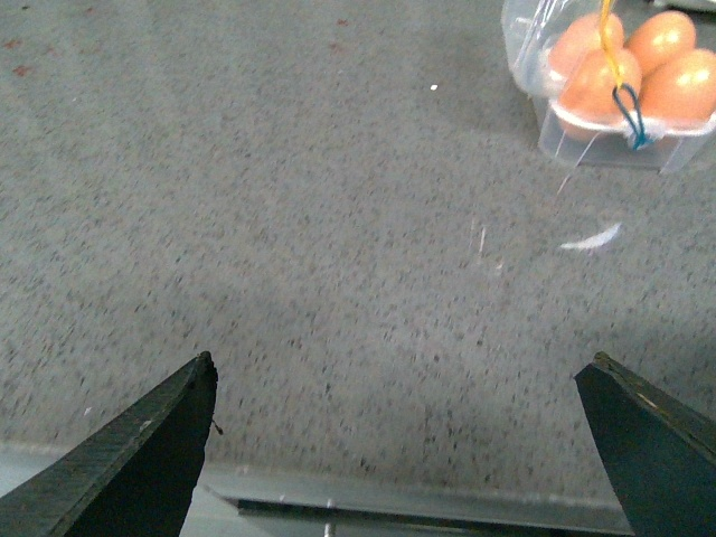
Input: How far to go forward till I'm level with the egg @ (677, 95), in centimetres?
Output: 18.3
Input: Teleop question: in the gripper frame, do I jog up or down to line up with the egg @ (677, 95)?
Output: up
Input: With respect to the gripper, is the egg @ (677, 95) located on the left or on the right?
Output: right
